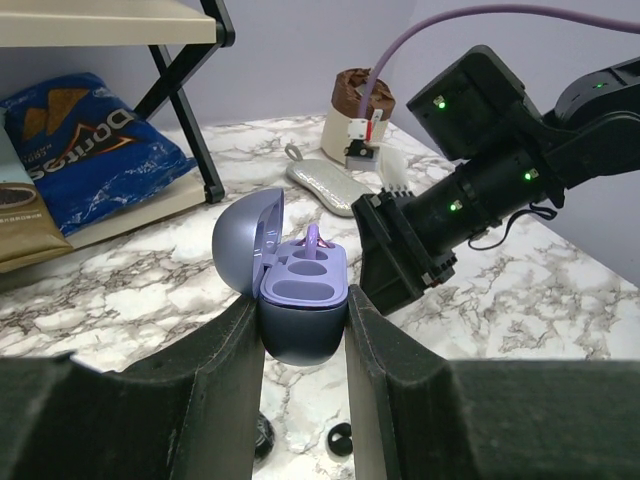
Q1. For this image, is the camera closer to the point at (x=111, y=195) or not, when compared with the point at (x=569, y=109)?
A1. Nope

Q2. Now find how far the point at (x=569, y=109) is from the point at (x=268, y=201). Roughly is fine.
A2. Around 25 centimetres

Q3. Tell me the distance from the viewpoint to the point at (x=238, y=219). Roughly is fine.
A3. Around 11 centimetres

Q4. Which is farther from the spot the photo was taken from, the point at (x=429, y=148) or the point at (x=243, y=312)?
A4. The point at (x=429, y=148)

